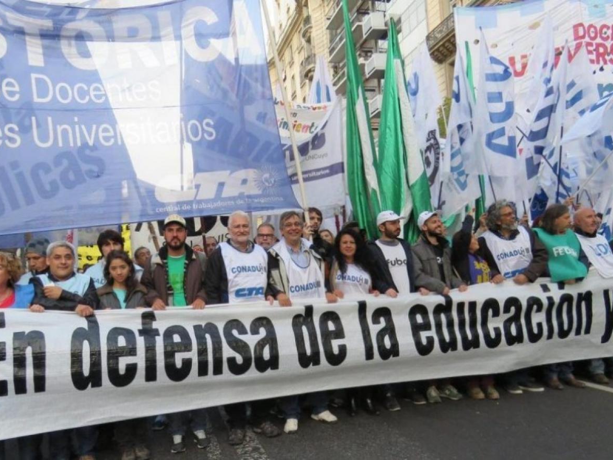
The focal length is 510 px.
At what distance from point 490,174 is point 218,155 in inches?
128

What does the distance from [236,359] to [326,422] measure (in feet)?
2.73

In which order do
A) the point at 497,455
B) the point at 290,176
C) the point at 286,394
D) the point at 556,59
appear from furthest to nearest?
the point at 556,59 > the point at 290,176 > the point at 286,394 > the point at 497,455

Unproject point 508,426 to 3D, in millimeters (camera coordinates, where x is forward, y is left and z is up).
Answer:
(3522, -1378, -1345)

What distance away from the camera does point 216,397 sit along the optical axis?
11.5ft

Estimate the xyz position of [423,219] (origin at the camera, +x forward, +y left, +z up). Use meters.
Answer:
(4.52, -1.03, 0.09)

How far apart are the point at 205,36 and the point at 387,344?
120 inches

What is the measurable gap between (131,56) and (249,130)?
1.15m

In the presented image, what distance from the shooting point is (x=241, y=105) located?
4449 millimetres

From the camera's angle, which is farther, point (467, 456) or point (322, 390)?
point (322, 390)

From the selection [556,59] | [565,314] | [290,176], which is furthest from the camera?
[556,59]

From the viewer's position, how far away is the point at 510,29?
26.2 feet

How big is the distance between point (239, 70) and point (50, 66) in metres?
1.53

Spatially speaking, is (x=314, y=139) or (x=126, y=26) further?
(x=314, y=139)

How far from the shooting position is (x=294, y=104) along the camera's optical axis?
8.35 m

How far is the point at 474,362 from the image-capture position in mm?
4152

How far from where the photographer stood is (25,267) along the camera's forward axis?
7089mm

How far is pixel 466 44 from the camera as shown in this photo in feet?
25.6

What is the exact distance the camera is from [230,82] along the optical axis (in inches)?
176

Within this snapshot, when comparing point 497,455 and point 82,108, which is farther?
point 82,108

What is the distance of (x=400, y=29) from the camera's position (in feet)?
90.5

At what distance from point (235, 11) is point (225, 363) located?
3.08 metres

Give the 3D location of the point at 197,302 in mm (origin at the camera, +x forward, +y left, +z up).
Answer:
(3597, 770, -516)
